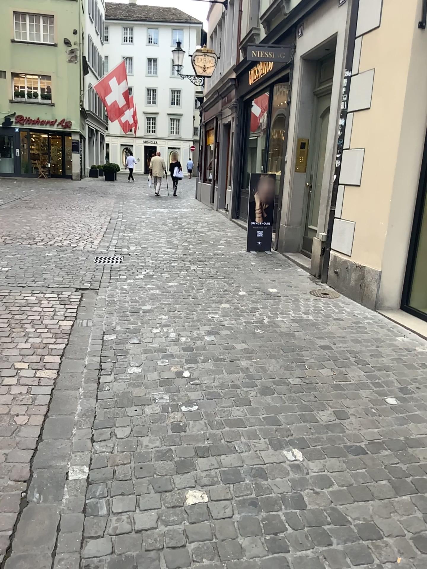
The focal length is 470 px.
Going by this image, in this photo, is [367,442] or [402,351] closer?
[367,442]

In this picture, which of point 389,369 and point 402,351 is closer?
point 389,369

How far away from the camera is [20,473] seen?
6.78 ft

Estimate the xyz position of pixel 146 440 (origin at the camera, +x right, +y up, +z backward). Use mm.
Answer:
(-331, -814, -2381)

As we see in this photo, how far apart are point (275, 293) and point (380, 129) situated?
190cm

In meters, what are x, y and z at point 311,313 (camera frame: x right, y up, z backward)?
(0.92, -0.33, -4.43)

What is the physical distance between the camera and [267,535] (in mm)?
1784

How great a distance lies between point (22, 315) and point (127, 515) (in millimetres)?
2553

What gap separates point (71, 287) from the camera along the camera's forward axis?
16.0 feet

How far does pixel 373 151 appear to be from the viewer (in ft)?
15.2

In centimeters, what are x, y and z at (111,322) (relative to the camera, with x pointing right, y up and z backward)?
(-86, -37, -401)

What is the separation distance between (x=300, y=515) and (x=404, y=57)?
12.7 feet

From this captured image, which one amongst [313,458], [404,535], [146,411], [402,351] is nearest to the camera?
[404,535]

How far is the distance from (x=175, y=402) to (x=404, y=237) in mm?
2862

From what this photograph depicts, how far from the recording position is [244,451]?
2.32 m

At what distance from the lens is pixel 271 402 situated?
2.82 m

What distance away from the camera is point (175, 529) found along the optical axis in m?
1.81

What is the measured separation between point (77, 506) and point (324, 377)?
5.97 feet

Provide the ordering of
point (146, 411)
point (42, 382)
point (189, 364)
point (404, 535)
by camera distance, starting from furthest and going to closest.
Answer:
point (189, 364) → point (42, 382) → point (146, 411) → point (404, 535)

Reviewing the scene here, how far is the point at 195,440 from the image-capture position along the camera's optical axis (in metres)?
2.40

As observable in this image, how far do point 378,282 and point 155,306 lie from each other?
2.15m

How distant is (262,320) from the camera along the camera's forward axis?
4.21 m
